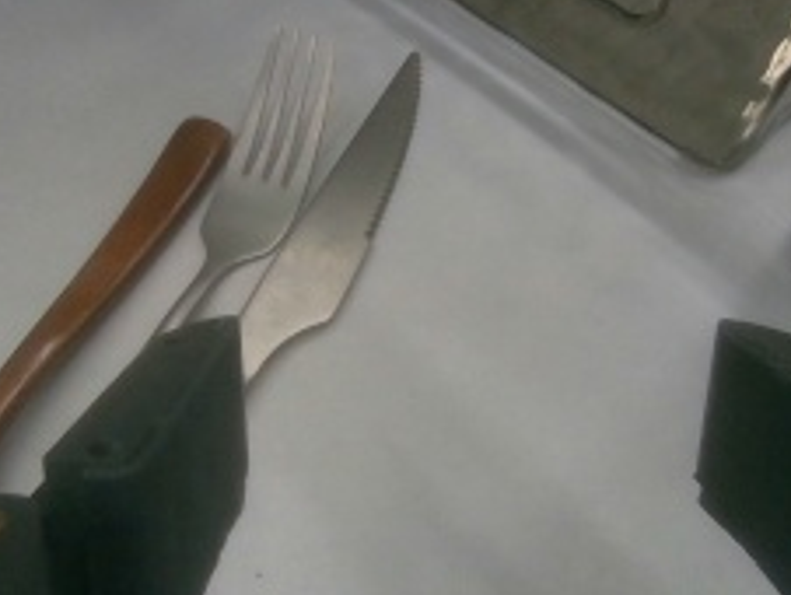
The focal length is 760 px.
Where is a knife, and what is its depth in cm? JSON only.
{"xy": [341, 229], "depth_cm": 20.1}
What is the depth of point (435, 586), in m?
0.16
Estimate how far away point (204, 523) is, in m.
0.08
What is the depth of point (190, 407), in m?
0.08
